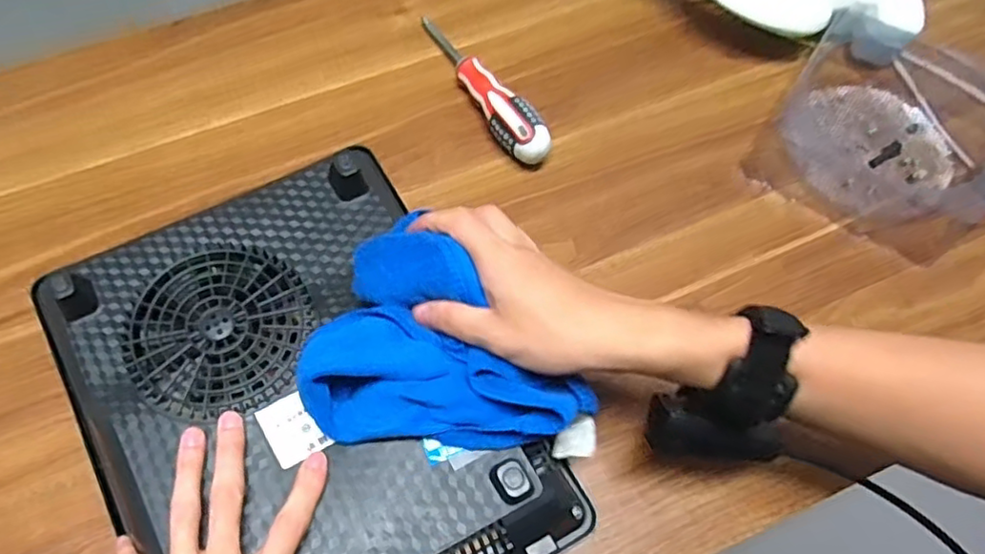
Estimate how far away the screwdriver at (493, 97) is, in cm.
53.5
